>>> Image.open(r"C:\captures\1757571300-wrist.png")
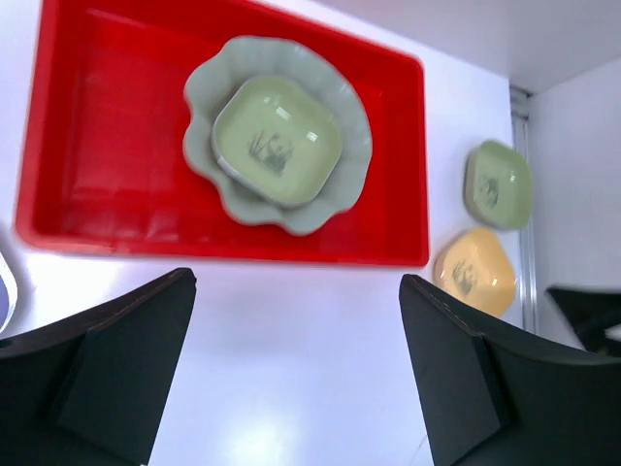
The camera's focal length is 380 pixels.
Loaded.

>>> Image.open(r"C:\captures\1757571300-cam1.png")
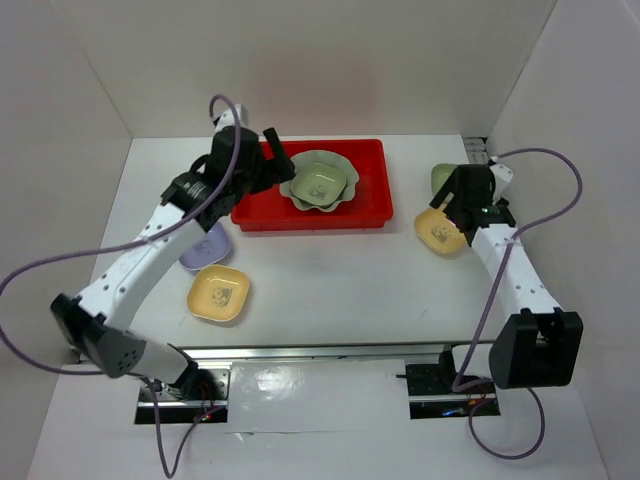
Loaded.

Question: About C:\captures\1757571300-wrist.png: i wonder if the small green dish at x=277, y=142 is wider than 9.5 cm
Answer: Yes

